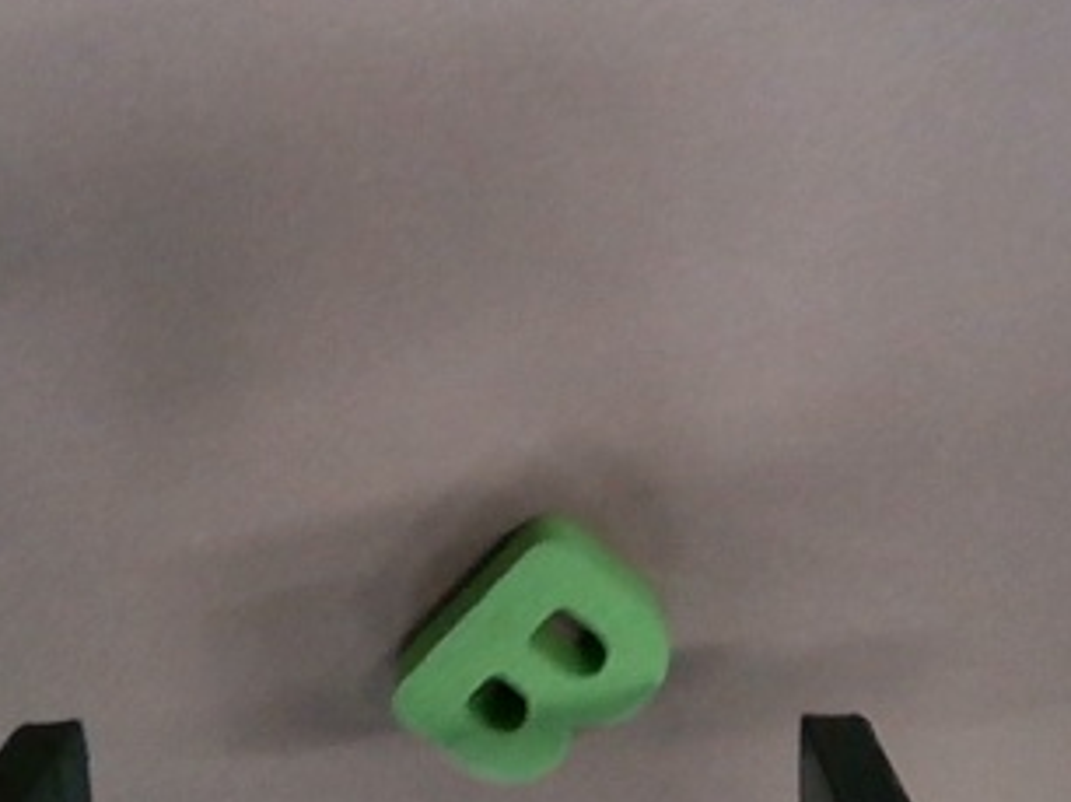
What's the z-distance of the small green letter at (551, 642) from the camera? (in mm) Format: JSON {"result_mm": 162}
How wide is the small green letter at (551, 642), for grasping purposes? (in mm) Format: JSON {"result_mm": 32}
